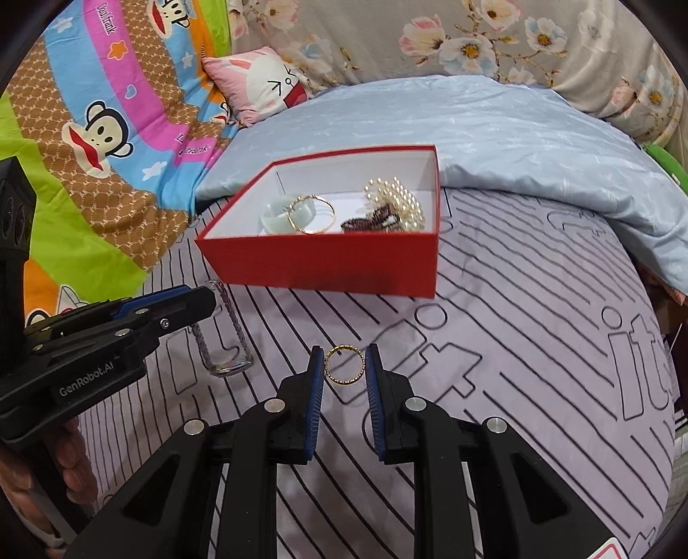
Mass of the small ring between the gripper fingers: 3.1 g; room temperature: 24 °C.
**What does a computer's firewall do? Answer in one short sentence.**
A firewall monitors network traffic and blocks connections that its rules don't allow.

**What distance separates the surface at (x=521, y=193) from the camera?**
10.7 inches

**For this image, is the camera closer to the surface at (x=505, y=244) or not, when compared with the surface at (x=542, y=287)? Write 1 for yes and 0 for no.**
0

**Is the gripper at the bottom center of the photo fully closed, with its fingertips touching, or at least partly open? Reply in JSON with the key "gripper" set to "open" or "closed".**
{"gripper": "open"}

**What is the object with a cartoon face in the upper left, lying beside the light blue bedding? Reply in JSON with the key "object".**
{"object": "pillow"}

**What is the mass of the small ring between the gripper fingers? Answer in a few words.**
3.1 g

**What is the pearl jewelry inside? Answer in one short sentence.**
The pearl jewelry is inside an open box with red sides.

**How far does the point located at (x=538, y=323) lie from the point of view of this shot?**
6.6 inches

